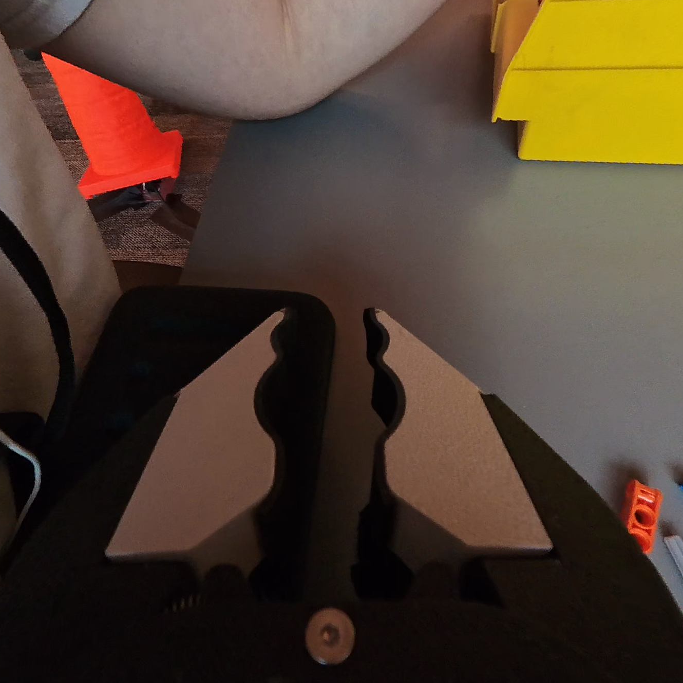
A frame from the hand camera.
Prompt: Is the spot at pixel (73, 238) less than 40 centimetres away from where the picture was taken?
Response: Yes

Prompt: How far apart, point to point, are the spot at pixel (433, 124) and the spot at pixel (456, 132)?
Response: ~0.015 metres

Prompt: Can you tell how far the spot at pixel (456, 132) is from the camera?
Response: About 0.243 metres from the camera.

